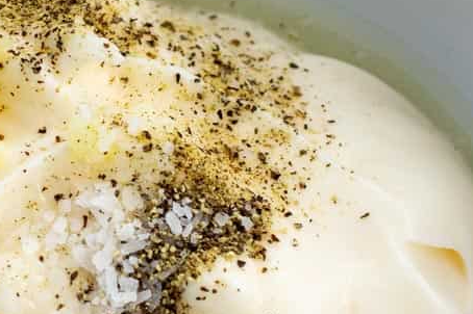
Measured from the camera, the coarse sea salt at pixel column 110, row 246 is 338 millimetres away.
Edge to edge, the coarse sea salt at pixel column 110, row 246 spans 15 millimetres.
